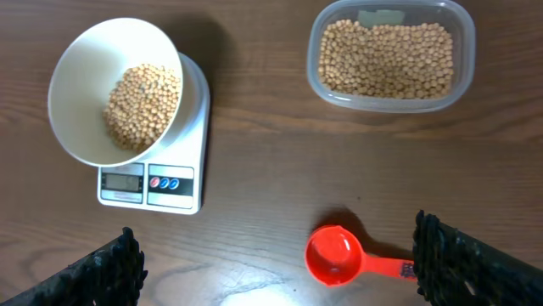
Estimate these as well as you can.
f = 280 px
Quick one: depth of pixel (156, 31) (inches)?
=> About 11.7 in.
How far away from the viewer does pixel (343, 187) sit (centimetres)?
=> Roughly 34.2 cm.
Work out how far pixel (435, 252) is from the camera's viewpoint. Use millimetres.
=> Roughly 77 mm.
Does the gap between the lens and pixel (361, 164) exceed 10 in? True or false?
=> true
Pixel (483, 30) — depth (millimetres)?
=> 333 mm from the camera.
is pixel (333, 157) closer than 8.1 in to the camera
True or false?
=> false
